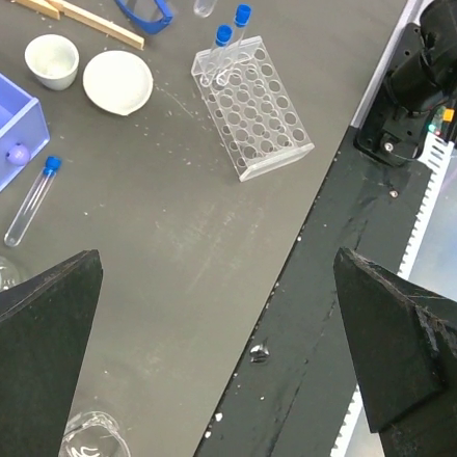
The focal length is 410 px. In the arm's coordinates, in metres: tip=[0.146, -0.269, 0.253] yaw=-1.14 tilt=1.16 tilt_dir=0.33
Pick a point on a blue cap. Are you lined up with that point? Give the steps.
Blue cap: at (224, 31)
Spot straight below the gripper: (162, 299)
Error right in the picture ≈ 0.039 m
Error up in the picture ≈ 0.224 m
Picture right, in the arm's axes = (cos(yaw), sin(yaw)) = (cos(-1.14), sin(-1.14)) = (0.418, -0.909)
Picture up, in the arm's axes = (-sin(yaw), cos(yaw)) = (0.909, 0.418)
Move = error right * picture right + error up * picture up = 0.039 * (0.418, -0.909) + 0.224 * (0.909, 0.418) = (0.220, 0.058) m
Goal = tip + move = (0.146, -0.269) + (0.220, 0.058) = (0.366, -0.211) m
Length of the move = sqrt(0.220^2 + 0.058^2) = 0.228 m
Lined up (within 0.02 m)? 0.228 >= 0.02, so no
